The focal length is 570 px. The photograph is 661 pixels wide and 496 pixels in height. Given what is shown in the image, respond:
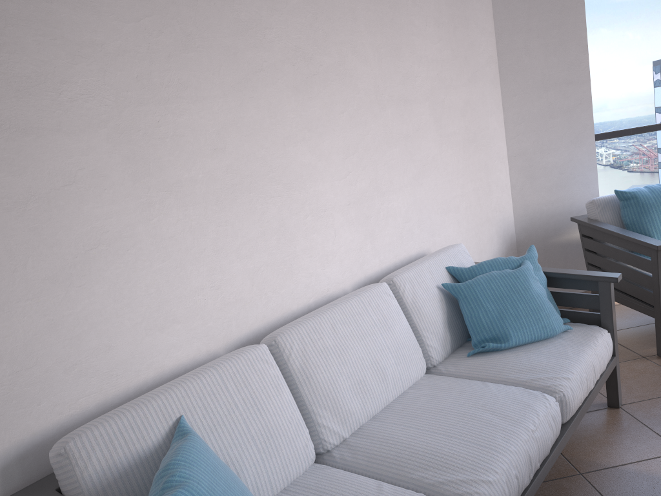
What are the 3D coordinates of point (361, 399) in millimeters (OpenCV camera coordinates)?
(103, 498, 1885)

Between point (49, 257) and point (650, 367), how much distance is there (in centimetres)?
274

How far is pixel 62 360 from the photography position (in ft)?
4.72

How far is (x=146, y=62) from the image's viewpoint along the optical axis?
5.36ft

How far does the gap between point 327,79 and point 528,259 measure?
116cm

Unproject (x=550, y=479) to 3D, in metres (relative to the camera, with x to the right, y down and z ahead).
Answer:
(0.80, 0.85, 2.09)

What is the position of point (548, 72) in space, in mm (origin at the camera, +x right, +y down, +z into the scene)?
(1357, -1096, 3565)

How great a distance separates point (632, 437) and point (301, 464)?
56.3 inches

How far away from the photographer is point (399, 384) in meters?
2.04

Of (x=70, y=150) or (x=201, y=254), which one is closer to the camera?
(x=70, y=150)

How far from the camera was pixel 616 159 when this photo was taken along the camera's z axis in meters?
4.07

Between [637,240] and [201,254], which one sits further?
[637,240]

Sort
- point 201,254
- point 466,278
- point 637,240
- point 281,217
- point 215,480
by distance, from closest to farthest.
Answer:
point 215,480, point 201,254, point 281,217, point 466,278, point 637,240

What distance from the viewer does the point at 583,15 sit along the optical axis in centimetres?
353

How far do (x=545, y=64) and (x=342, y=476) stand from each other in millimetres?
2942

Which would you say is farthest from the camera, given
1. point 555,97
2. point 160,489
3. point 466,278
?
point 555,97

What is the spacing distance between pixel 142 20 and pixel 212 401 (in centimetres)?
108

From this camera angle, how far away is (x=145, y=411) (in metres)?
1.40

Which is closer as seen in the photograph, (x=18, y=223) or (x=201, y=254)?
(x=18, y=223)

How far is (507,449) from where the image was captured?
5.34 ft

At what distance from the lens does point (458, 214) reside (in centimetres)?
310

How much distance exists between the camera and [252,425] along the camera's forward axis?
5.14ft

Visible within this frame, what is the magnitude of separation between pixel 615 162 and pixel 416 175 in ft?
6.87
